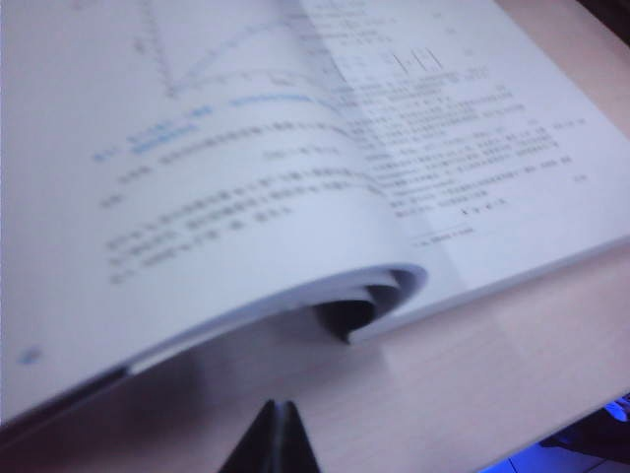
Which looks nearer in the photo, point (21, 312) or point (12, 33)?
point (21, 312)

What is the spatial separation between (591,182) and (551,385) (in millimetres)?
109

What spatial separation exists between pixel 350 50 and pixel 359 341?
0.170 meters

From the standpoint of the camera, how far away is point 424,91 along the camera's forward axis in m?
0.247

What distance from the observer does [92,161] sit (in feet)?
0.453

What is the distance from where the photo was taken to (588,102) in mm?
264

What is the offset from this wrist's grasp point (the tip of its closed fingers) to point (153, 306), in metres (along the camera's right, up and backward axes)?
(-0.033, 0.021, -0.016)

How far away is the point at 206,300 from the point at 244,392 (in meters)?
0.061

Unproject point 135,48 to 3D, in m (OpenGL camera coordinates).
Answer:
(-0.065, 0.066, -0.156)

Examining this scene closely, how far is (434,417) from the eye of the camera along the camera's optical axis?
161mm

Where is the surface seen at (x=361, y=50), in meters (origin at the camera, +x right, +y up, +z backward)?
(0.022, 0.108, -0.258)

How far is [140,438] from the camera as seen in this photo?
0.144 meters

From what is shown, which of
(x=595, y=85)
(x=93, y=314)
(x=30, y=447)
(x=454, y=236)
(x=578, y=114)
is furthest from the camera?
(x=595, y=85)

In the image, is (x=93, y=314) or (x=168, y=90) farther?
(x=168, y=90)

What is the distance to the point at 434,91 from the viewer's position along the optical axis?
0.816 ft

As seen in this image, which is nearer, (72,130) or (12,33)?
(72,130)

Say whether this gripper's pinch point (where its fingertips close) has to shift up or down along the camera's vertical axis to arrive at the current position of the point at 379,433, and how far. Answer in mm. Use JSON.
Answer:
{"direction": "down", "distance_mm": 30}

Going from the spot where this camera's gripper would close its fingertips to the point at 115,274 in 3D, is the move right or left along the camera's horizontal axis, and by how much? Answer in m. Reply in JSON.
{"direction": "left", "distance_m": 0.045}

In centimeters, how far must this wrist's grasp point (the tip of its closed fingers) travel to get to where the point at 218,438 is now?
6.4

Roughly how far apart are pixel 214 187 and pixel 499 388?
0.422 feet

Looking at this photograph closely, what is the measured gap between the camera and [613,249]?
0.711ft

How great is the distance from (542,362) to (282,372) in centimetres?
10.3

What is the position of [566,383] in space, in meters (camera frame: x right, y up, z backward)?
(0.094, -0.056, -0.174)

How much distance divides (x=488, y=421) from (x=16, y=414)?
0.147m

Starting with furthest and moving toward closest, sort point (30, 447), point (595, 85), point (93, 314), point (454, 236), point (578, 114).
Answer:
point (595, 85), point (578, 114), point (454, 236), point (30, 447), point (93, 314)

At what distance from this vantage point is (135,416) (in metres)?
0.147

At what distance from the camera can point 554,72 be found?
27.8 cm
